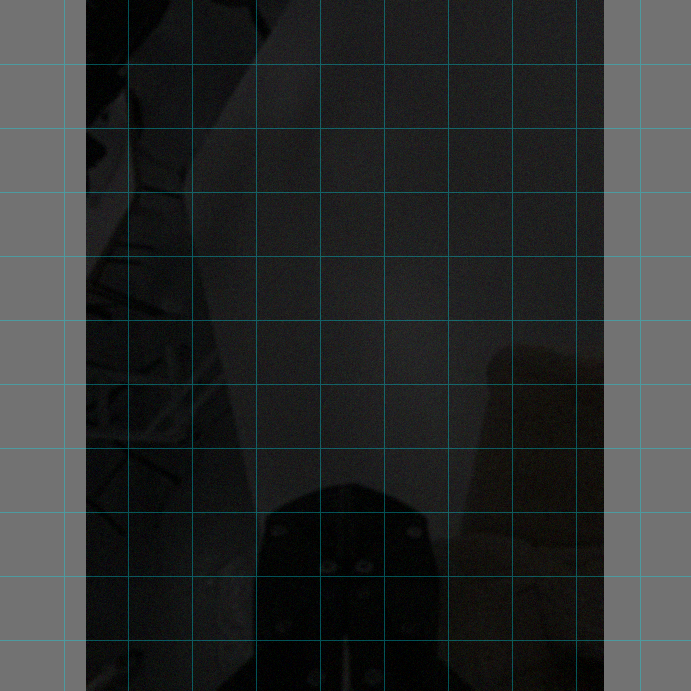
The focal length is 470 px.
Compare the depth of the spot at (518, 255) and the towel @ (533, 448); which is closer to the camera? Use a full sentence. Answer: Between the spot at (518, 255) and the towel @ (533, 448), the one that comes first in depth is the towel @ (533, 448).
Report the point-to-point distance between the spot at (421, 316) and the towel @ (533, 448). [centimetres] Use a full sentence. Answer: The real-world distance between the spot at (421, 316) and the towel @ (533, 448) is approximately 12.5 cm.
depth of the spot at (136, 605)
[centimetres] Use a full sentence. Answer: The camera sees the spot at (136, 605) at a depth of 214.2 cm.
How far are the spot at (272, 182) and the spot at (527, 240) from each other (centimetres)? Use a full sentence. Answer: As the crow flies, the spot at (272, 182) to the spot at (527, 240) is 26.3 cm.
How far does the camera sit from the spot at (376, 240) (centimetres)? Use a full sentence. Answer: The camera is separated from the spot at (376, 240) by 31.4 cm.
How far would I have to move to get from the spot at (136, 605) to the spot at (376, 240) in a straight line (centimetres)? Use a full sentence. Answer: Measured point to point, the spot at (136, 605) and the spot at (376, 240) are 241.3 cm apart.
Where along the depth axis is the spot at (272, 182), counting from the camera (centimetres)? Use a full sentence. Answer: The spot at (272, 182) has a depth from the camera of 42.2 cm.
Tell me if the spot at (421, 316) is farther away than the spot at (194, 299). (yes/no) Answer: no
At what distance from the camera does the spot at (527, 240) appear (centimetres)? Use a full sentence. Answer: Relative to the camera, the spot at (527, 240) sits at a depth of 23.6 cm.
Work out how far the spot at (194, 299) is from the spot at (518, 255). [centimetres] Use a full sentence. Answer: The spot at (194, 299) and the spot at (518, 255) are 226.4 cm apart.
